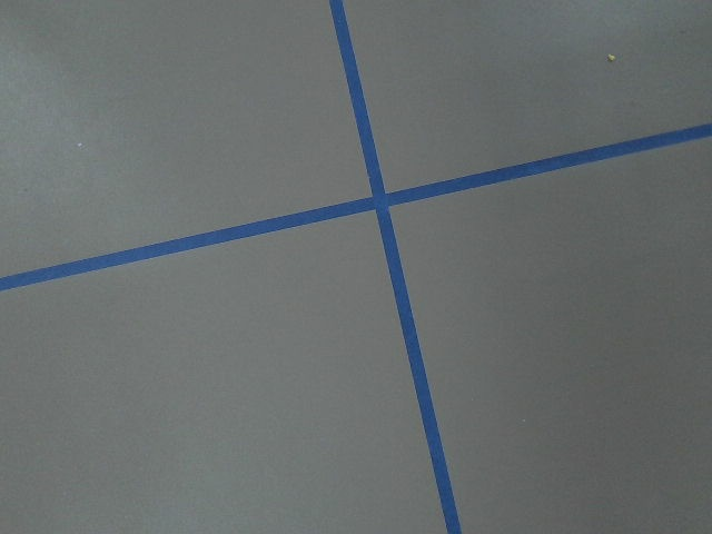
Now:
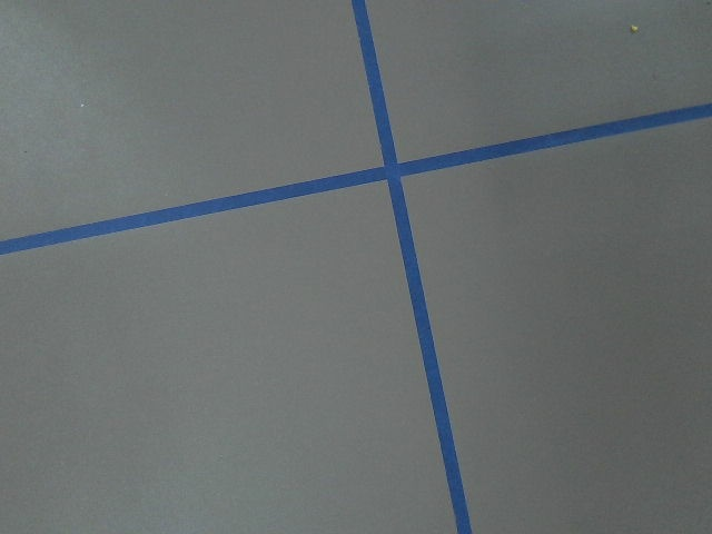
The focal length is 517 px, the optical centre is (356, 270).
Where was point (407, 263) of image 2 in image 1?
[397, 289]
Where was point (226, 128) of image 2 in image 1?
[218, 163]
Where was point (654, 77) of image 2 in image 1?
[631, 104]
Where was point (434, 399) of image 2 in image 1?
[426, 423]
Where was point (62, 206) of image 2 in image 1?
[61, 242]
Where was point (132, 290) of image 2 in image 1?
[130, 322]
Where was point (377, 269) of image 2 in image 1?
[367, 297]
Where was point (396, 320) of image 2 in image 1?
[387, 346]
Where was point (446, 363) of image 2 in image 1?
[437, 387]
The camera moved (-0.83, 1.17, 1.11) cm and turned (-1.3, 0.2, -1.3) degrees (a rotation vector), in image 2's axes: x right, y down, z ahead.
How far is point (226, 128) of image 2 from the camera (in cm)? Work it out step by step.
Same point in image 1: (218, 163)
Lens distortion: small
Without the rotation = (218, 163) rotated by (1.3, -0.2, 1.3) degrees = (218, 147)
Parallax in y = 147 - 128 = 19 px
Pixels from centre = 147 - 270 = -123 px
Depth = (focal length * move down - pixels from centre * move ahead) / parallax = (517 * 1.17 - (-123) * 1.11) / 19 = (604.89 - (-136.53)) / 19 = 741.42 / 19 = 39.0 cm
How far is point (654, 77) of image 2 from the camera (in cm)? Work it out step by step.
Same point in image 1: (631, 104)
Lens distortion: small
Without the rotation = (631, 104) rotated by (1.3, -0.2, 1.3) degrees = (635, 98)
Parallax in y = 98 - 77 = 21 px
Pixels from centre = 98 - 270 = -172 px
Depth = (focal length * move down - pixels from centre * move ahead) / parallax = (517 * 1.17 - (-172) * 1.11) / 21 = (604.89 - (-190.92)) / 21 = 795.81 / 21 = 37.9 cm
